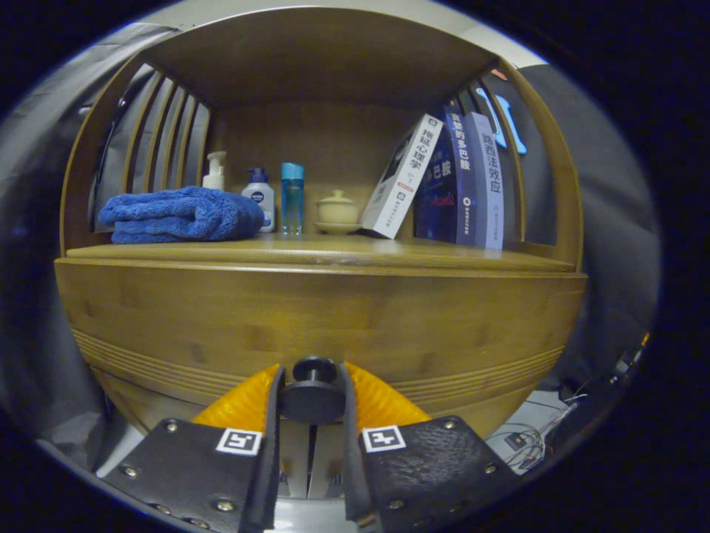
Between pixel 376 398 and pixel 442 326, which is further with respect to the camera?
pixel 442 326

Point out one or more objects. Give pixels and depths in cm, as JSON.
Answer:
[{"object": "saucer", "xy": [337, 228], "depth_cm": 38.8}, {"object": "drawer", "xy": [315, 318], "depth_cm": 15.0}, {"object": "dark blue cap", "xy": [257, 178], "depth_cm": 39.1}, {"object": "white pump bottle", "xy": [215, 171], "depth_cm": 37.3}, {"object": "tall light blue bottle", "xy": [293, 198], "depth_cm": 39.2}, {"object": "folded blue towel", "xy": [182, 214], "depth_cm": 17.7}]

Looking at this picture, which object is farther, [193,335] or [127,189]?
[127,189]

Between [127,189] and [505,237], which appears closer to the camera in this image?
[127,189]

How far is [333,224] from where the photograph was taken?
0.39m

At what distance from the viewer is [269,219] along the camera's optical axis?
1.349ft

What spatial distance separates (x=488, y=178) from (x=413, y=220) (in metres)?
0.22

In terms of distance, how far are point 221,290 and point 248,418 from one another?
0.09 metres

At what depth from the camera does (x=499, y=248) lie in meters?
0.31

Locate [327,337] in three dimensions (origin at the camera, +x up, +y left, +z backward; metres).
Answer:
(-0.054, 0.017, -0.153)

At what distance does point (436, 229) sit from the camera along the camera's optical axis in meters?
0.40

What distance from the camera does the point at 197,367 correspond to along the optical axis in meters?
0.14

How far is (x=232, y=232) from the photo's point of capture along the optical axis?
208 mm

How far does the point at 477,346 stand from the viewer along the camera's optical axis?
0.567 ft

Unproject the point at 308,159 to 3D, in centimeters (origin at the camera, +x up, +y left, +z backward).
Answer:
(26.4, 9.1, -46.6)

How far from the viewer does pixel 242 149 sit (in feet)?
1.44

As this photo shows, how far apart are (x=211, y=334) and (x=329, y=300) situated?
89 millimetres

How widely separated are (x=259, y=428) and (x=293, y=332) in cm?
8.2
